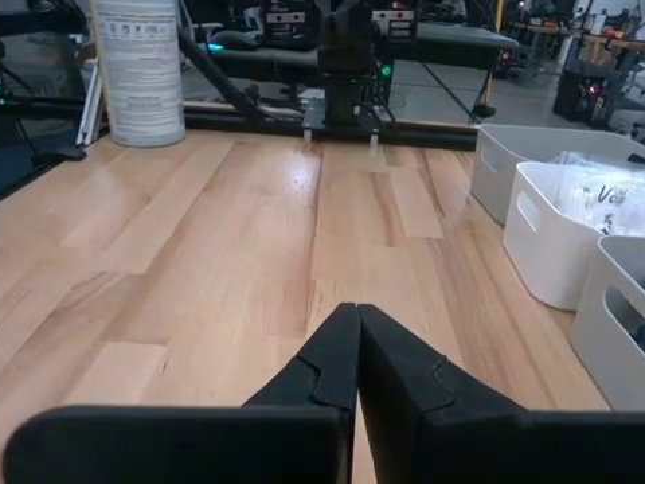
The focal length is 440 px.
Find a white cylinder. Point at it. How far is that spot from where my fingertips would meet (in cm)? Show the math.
Where the fingertips would meet: pixel (363, 319), depth ≈ 10.9 cm
White cylinder: pixel (132, 22), depth ≈ 54.1 cm
Forward = object depth - fingertip depth = 54.1 - 10.9 = 43.2 cm
Right of the fingertips ≈ -24.7 cm
Down from the fingertips ≈ -29.7 cm
Straight-line distance = √(forward² + right² + down²) = √(43.2² + (-24.7)² + (-29.7)²) = 58.0 cm
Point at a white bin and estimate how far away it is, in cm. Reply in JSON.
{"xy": [530, 145], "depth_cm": 55.3}
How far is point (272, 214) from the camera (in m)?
0.470
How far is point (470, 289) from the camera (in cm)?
37.5
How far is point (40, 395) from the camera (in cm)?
25.0
